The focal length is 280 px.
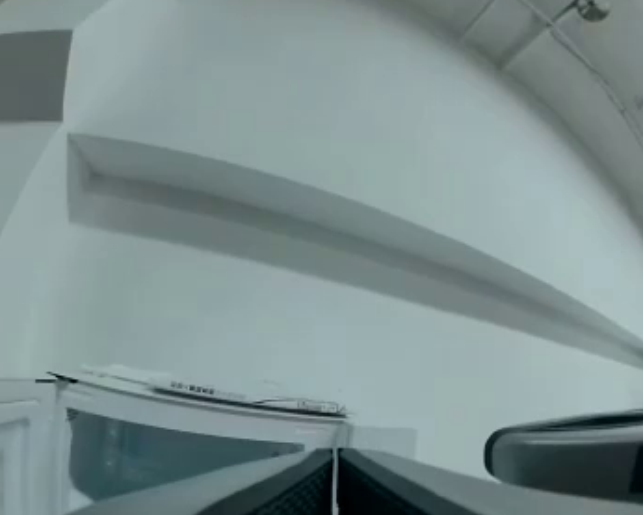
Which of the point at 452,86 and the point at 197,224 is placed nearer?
the point at 197,224

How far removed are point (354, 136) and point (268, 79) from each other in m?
0.298

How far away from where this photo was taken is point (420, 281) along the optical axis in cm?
86.3

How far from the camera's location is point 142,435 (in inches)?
16.69

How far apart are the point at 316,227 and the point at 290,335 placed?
316 millimetres

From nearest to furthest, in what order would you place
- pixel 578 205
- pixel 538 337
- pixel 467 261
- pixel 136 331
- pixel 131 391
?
pixel 131 391, pixel 136 331, pixel 467 261, pixel 538 337, pixel 578 205

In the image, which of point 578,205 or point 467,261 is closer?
point 467,261

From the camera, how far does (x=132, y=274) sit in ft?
2.011

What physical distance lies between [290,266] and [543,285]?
3.097ft

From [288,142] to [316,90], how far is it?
0.836ft

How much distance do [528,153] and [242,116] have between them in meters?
1.366

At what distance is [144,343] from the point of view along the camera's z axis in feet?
1.849

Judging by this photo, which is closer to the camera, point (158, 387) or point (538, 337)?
point (158, 387)

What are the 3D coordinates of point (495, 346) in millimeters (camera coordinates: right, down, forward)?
(638, 308, 877)

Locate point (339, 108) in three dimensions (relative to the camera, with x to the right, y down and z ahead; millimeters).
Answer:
(47, -441, 807)

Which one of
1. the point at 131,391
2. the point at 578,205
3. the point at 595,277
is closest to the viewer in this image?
the point at 131,391

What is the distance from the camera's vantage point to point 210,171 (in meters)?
0.648

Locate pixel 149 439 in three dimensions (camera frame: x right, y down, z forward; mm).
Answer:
(-343, 334, 425)

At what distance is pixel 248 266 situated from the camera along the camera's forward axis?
0.706 meters

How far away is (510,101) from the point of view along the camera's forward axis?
4.599ft

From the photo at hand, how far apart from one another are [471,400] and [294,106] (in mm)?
1043

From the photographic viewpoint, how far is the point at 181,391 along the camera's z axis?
277 millimetres

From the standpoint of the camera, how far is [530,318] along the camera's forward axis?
99.9cm
